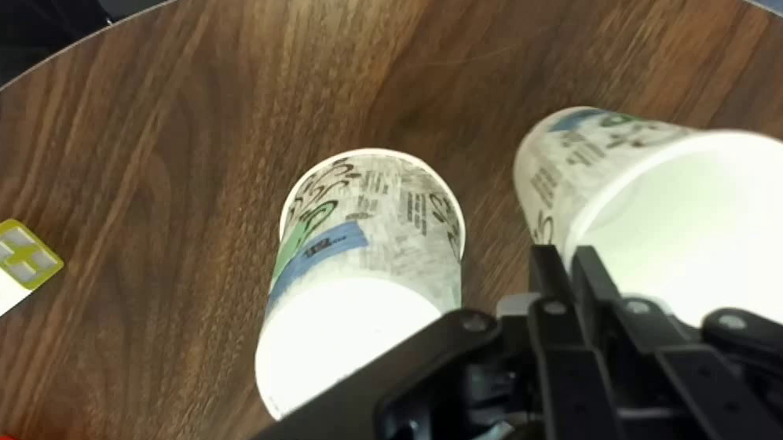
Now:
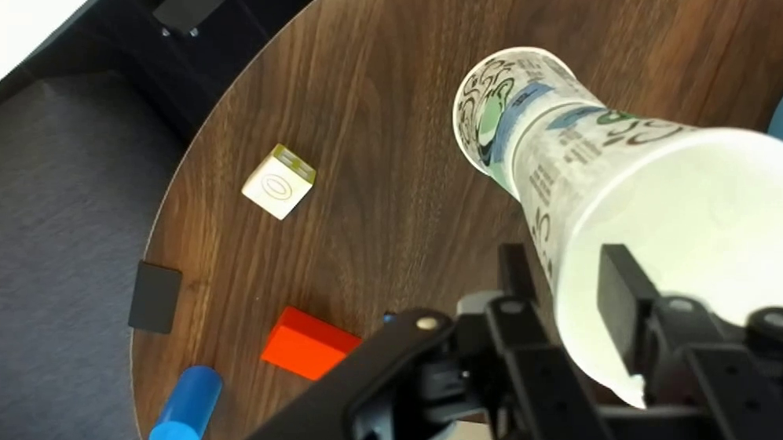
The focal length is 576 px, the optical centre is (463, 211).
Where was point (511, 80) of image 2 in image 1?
[327, 210]
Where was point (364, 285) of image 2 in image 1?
[120, 423]
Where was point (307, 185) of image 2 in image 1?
[24, 289]
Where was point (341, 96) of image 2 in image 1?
[114, 172]
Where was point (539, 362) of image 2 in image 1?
on the gripper
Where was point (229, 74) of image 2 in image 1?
hidden
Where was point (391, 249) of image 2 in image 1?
[165, 381]
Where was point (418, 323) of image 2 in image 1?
on the gripper
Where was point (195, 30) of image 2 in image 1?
hidden
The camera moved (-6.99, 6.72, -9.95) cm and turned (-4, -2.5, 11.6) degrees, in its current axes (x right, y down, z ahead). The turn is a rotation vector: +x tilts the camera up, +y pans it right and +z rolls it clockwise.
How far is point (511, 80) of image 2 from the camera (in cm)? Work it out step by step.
In image 1: (327, 210)
Lens distortion: small
Corrected for the turn = (327, 210) rotated by (4, 2.5, -11.6) degrees = (352, 195)
Disparity in x = 352 - 511 = -159 px
Pixels from centre = 352 - 463 = -111 px
Depth = (focal length * move right - pixels from centre * move ahead) / disparity = (576 * (-6.99) - (-111) * (-9.95)) / (-159) = (-4026.24 - 1104.45) / (-159) = -5130.69 / (-159) = 32.3 cm
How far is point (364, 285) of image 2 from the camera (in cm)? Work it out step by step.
In image 1: (120, 423)
Lens distortion: small
Corrected for the turn = (120, 423) rotated by (4, 2.5, -11.6) degrees = (204, 433)
Disparity in x = 204 - 364 = -160 px
Pixels from centre = 204 - 463 = -259 px
Depth = (focal length * move right - pixels from centre * move ahead) / disparity = (576 * (-6.99) - (-259) * (-9.95)) / (-160) = (-4026.24 - 2577.05) / (-160) = -6603.29 / (-160) = 41.3 cm
